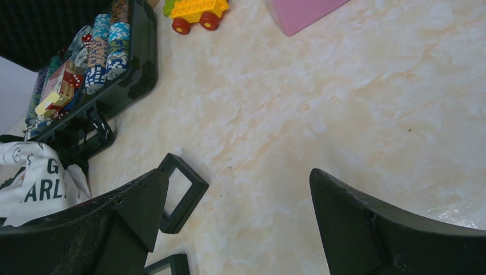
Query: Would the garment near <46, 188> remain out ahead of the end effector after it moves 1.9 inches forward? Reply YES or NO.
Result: YES
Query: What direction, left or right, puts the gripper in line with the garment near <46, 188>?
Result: Left
